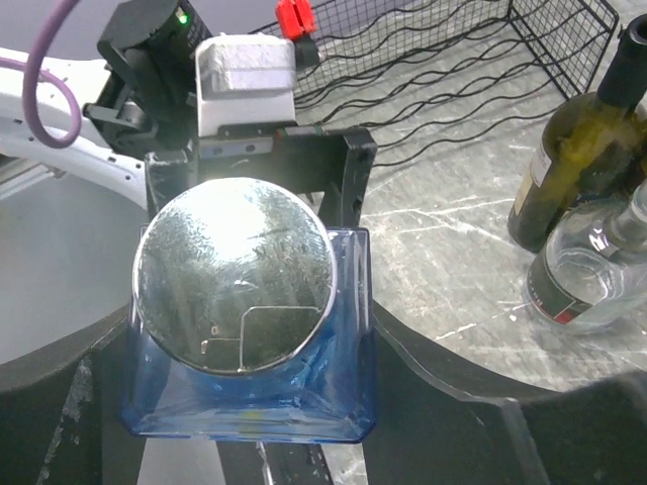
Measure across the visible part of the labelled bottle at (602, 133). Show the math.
Actual span ≈ 6.9 cm
Edge pixels: (562, 105), (637, 158)
Apparent span = √((637 - 562)² + (158 - 105)²) = 92 px
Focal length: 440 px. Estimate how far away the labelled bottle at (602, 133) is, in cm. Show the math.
Depth = focal length · actual span / apparent span = 440 · 6.9 / 92 = 33.0 cm
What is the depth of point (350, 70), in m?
0.702
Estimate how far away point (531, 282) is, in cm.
45.4
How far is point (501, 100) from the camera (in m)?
0.604
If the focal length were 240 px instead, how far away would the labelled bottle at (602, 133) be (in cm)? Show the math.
Depth = focal length · actual span / apparent span = 240 · 6.9 / 92 = 18.0 cm
